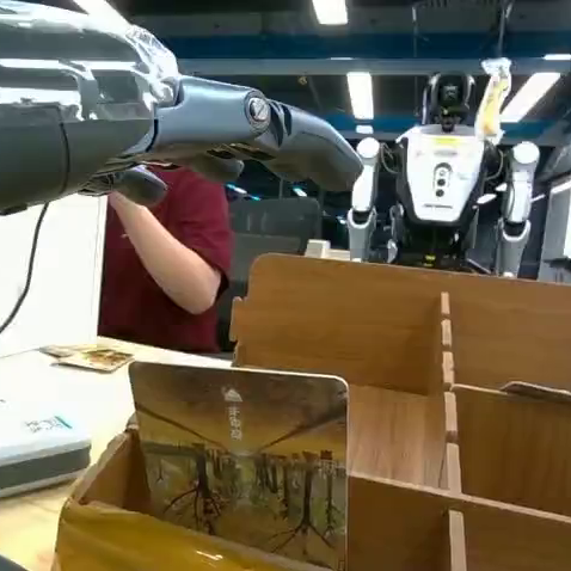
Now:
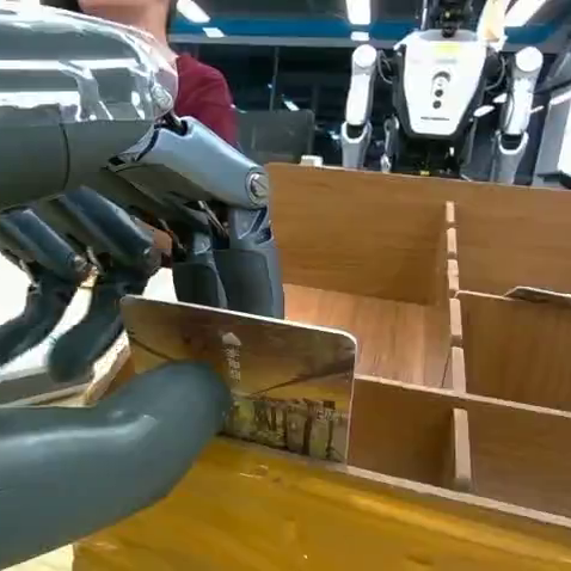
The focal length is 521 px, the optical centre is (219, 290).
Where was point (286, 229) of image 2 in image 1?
[286, 317]
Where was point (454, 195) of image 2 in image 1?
[449, 287]
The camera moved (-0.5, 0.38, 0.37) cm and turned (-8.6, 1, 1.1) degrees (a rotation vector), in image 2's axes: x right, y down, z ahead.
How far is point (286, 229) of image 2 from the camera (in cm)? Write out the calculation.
In image 1: (286, 317)
Lens distortion: small
Without the rotation = (286, 317) rotated by (8.6, -1, -1.1) degrees = (277, 237)
Parallax in x = 277 − 286 = -9 px, too small to triangulate
Depth by eye ≈ 26.1 cm
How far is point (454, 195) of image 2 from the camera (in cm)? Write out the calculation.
In image 1: (449, 287)
Lens distortion: small
Without the rotation = (449, 287) rotated by (8.6, -1, -1.1) degrees = (440, 204)
Parallax in x = 440 − 454 = -14 px
Pixels from centre = 440 − 219 = 221 px
Depth = (focal length × move right − pixels from centre × move ahead) ÷ parallax = (521 × (-0.5) − 221 × 0.37) ÷ (-14) = (-260.5 − 81.77) ÷ (-14) = -342.27 ÷ (-14) = 24.4 cm
